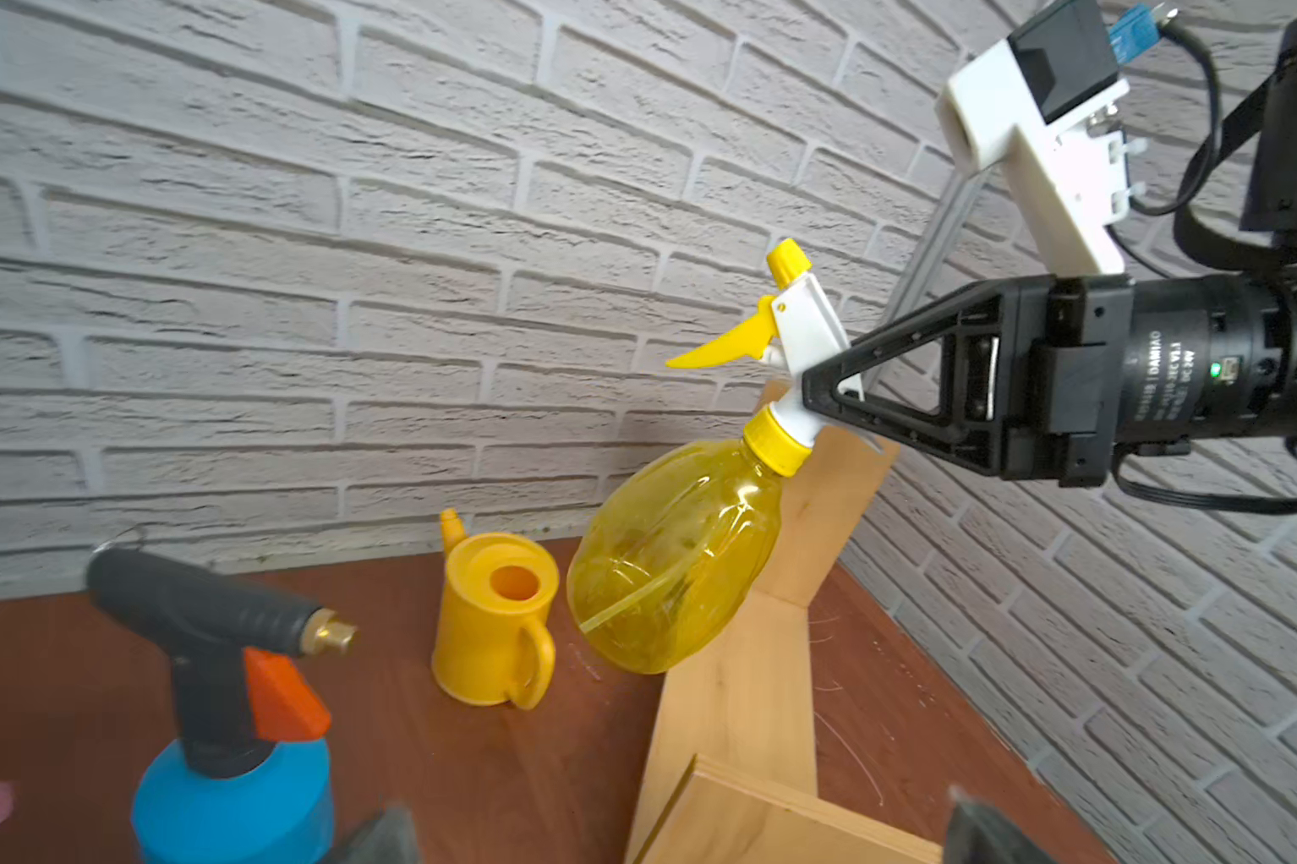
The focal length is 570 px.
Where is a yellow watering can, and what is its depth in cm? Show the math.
Pixel: (492, 633)
Opposite edges: (490, 705), (502, 532)
Apparent size = sqrt((502 - 490)**2 + (705 - 532)**2) = 173 px
Real size ~ 14.8 cm
Distance from the camera = focal length * real size / apparent size = 570 * 14.8 / 173 = 48.8 cm
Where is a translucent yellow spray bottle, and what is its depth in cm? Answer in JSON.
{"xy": [676, 561], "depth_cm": 26.8}
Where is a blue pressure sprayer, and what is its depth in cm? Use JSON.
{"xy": [233, 824], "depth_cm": 30.6}
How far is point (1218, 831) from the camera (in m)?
0.611
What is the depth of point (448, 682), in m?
0.515
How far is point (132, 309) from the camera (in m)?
0.422
